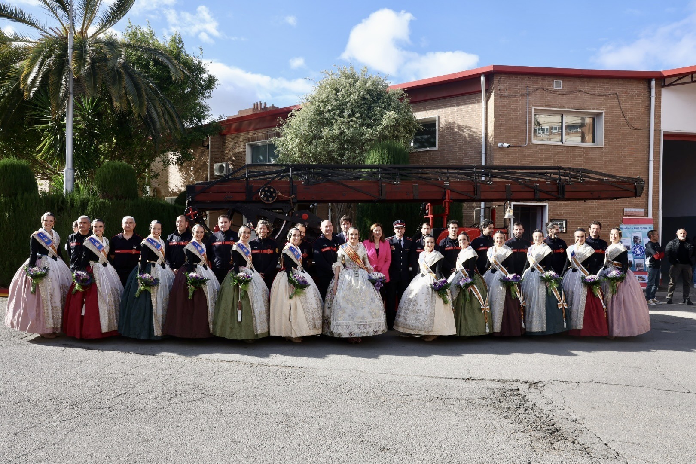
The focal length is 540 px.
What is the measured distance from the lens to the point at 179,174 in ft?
77.2

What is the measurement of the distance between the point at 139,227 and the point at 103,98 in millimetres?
5841

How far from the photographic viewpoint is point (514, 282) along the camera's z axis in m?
7.59

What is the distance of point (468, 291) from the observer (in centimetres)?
754

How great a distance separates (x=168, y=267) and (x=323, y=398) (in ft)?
12.3

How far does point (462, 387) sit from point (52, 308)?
557cm

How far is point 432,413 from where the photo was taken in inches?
178

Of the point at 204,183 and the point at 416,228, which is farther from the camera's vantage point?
the point at 416,228

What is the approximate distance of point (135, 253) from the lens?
7.98m

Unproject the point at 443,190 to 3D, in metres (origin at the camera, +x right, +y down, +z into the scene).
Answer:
(1.82, -0.79, 10.30)

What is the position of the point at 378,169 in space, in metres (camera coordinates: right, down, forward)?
(0.58, -1.21, 10.30)

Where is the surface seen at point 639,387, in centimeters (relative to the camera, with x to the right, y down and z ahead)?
(289, 155, 534)

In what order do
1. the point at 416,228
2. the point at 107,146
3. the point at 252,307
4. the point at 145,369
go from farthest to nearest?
the point at 107,146
the point at 416,228
the point at 252,307
the point at 145,369

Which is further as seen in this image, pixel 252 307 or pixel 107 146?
pixel 107 146

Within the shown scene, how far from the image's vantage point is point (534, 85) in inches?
604

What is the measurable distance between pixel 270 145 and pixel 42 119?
24.7ft

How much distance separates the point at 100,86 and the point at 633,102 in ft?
51.6

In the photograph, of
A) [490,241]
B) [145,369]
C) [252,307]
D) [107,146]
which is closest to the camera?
[145,369]

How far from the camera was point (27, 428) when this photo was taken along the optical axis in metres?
4.09

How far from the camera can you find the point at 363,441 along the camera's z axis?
12.8ft

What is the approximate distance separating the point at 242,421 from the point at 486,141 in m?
12.9

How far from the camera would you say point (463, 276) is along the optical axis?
24.8ft

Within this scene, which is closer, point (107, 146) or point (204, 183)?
point (204, 183)
